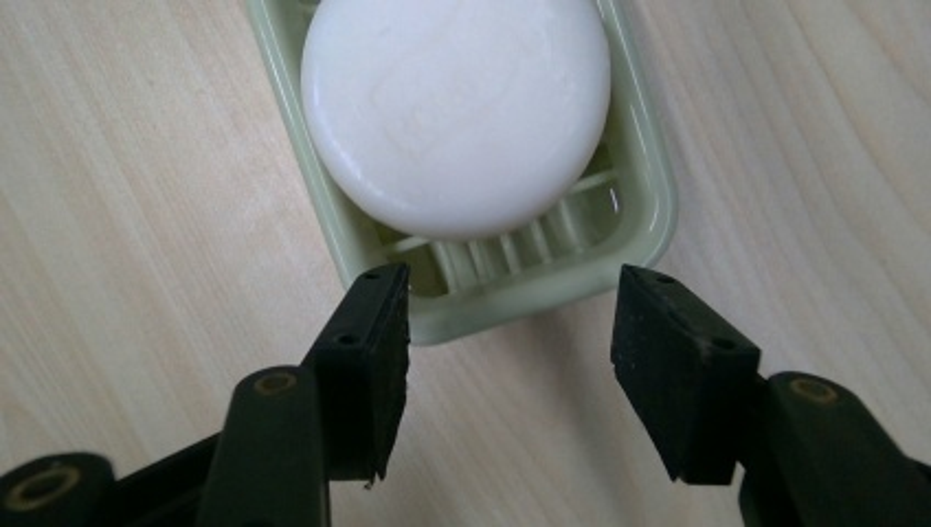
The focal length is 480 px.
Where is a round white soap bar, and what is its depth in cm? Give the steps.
Position in the image: (457, 86)
Opposite edges: (308, 119), (604, 119)
Apparent span = 604 - 308 = 296 px
True span ≈ 6.0 cm
Depth = focal length · true span / apparent span = 480 · 6.0 / 296 = 9.7 cm
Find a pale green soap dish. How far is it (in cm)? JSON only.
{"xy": [490, 279], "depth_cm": 13.2}
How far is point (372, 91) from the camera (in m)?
0.095
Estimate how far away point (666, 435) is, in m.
0.076
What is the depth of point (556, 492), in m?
0.154
